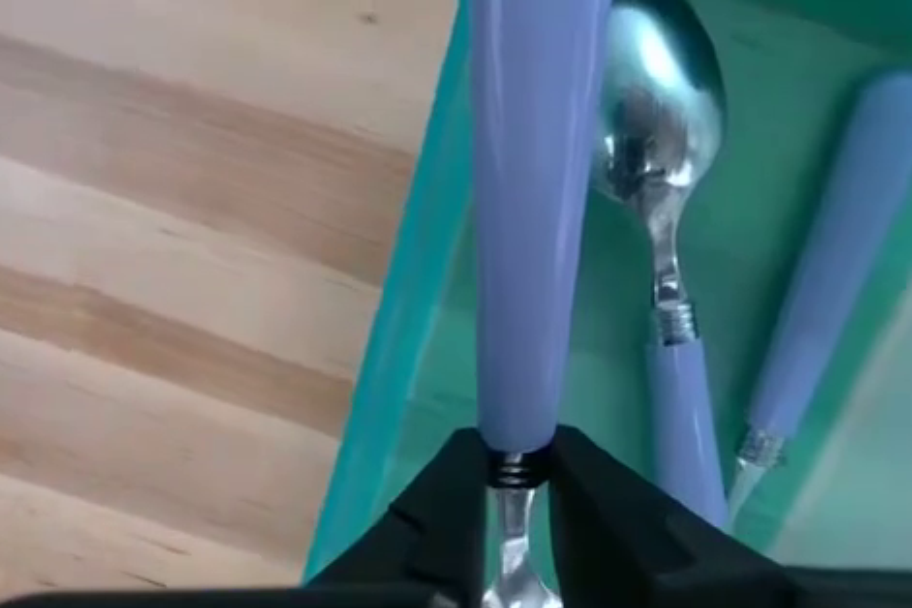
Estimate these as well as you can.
Q1. In a 1x2 grid whose cells are indexed by decreasing x, which cell contains the lavender handle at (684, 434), column 1 or column 0?
A1. column 0

Q2. To find the lavender handle in a copy of this photo flipped top-to-bottom, should you look on the right or left?
A2. right

